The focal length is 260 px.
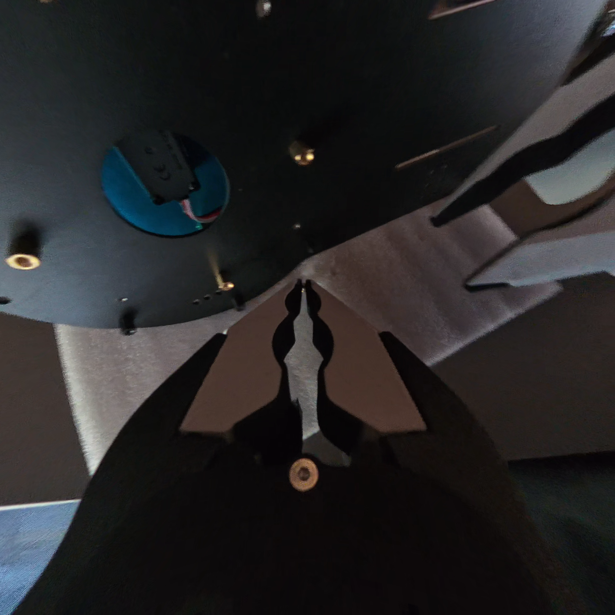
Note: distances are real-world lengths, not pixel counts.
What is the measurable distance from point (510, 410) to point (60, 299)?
0.221 meters

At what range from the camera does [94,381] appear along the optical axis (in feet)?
0.493

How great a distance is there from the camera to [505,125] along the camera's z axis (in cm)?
14.6

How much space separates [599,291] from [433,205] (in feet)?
0.355

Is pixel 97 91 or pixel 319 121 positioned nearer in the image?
pixel 97 91

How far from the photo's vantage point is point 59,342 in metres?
0.159

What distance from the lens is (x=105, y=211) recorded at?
89 mm

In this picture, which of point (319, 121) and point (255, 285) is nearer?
point (319, 121)

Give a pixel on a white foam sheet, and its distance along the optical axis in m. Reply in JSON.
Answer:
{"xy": [382, 282], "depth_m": 0.159}

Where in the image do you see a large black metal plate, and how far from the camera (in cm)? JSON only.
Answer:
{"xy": [299, 66], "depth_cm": 8.2}

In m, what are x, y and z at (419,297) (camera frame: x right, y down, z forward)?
(0.068, -0.006, 0.156)

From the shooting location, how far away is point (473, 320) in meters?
0.150

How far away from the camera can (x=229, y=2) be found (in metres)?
0.065

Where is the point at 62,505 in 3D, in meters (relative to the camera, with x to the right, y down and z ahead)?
(-0.132, 0.107, 0.139)

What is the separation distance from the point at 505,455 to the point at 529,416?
2.4cm

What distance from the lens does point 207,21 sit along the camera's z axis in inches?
2.59

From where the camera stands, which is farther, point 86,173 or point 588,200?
point 588,200

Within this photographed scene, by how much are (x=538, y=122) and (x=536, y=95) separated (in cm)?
6.0

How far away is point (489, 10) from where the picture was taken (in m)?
0.095
